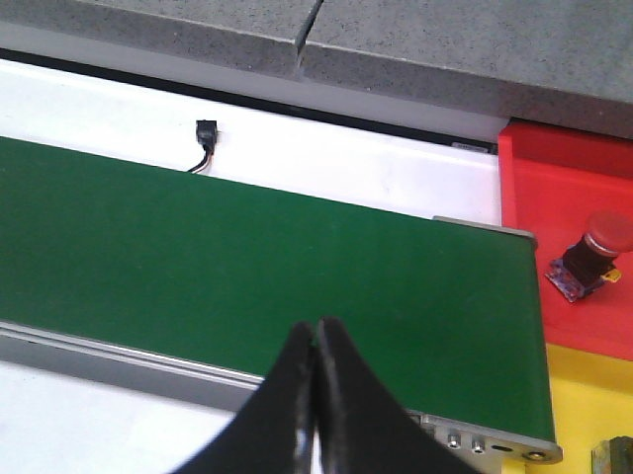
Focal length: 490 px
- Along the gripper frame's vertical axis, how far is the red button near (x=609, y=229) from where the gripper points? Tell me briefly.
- Go 60 mm down.
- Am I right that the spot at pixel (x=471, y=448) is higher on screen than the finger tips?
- No.
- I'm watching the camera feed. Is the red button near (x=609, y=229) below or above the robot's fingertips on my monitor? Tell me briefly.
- In the photo, the red button near (x=609, y=229) is above the robot's fingertips.
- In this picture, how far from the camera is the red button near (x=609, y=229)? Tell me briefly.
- 366 mm or so.
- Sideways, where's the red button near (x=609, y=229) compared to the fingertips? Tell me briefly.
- Probably 216 mm right.
